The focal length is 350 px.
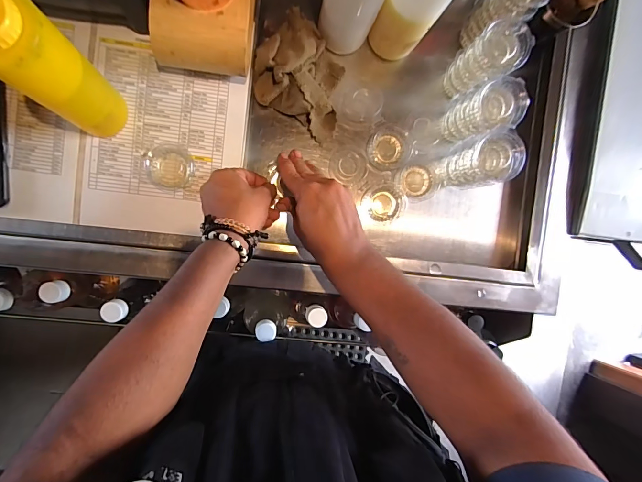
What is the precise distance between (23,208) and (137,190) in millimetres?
144

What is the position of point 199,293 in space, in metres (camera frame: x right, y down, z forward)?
(-0.115, 0.050, 0.323)

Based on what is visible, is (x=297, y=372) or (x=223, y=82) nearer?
(x=297, y=372)

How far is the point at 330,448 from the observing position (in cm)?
25.2

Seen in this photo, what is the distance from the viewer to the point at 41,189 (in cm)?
43.0

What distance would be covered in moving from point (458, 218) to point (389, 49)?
9.98 inches

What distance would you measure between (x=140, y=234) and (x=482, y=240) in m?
0.487

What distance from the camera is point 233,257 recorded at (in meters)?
0.354

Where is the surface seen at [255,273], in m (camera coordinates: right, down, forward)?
(-0.091, 0.046, 0.479)

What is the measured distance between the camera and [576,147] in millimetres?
534

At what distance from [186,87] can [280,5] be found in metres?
0.192

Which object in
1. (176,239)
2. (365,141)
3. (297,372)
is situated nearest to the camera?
(297,372)

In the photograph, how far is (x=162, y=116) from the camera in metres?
0.454

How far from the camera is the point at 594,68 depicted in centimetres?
53.6

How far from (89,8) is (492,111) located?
1.682 ft

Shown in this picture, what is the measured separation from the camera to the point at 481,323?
597 millimetres

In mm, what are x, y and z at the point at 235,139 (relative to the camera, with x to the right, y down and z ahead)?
(-114, -133, 470)

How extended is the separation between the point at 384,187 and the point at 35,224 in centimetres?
45.9

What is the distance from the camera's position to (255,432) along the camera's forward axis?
0.271 meters

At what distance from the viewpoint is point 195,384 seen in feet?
1.143

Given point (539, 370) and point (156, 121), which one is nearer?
point (156, 121)

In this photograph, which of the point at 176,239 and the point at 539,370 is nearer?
the point at 176,239

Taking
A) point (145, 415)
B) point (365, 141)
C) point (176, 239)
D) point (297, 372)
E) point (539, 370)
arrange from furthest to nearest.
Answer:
point (539, 370)
point (365, 141)
point (176, 239)
point (297, 372)
point (145, 415)
